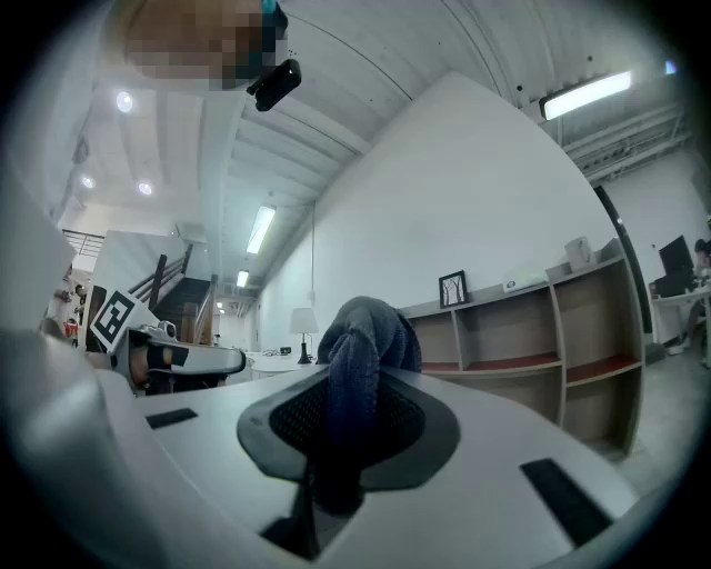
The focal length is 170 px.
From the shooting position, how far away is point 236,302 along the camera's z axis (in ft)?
11.97

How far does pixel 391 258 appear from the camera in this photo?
956 mm

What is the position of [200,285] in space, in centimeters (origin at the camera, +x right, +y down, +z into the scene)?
(-379.2, 1.7, 328.5)

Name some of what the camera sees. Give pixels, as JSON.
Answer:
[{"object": "cloth", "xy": [362, 333]}]

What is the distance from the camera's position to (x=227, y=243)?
264.8 centimetres

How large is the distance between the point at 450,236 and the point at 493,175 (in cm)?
33.7

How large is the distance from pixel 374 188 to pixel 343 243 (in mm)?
513

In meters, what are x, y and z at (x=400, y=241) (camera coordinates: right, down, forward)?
(0.255, -0.240, 0.915)

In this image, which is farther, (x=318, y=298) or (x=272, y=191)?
(x=272, y=191)

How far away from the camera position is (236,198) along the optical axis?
6.046 ft

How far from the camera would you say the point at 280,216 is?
230.3cm

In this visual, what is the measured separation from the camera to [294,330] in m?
1.06

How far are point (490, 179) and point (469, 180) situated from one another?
99mm

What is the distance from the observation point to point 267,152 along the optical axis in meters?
1.38

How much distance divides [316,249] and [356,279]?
86.8 centimetres

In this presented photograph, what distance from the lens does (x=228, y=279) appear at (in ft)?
11.78

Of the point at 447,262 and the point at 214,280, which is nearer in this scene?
the point at 447,262

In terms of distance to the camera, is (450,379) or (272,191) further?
(272,191)
